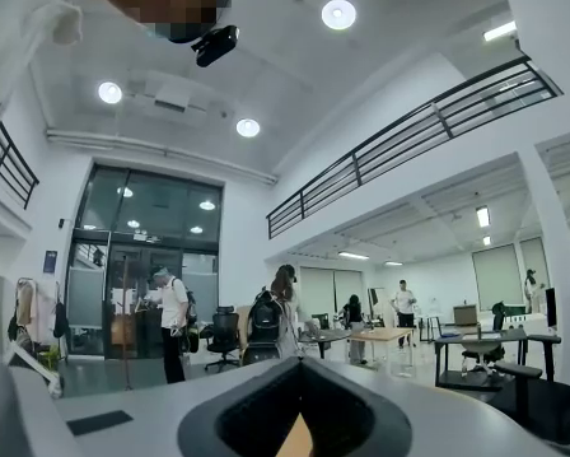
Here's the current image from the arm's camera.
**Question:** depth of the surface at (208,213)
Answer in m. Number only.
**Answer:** 4.94

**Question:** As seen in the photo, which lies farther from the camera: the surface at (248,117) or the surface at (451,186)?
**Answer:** surface at (248,117)

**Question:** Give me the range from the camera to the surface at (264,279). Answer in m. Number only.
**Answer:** 4.85

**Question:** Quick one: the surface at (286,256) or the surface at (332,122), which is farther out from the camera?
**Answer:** surface at (286,256)

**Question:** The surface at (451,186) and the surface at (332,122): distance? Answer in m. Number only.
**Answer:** 2.84

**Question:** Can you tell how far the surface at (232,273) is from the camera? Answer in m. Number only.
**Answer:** 4.50

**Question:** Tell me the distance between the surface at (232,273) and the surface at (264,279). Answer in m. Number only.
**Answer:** 0.85

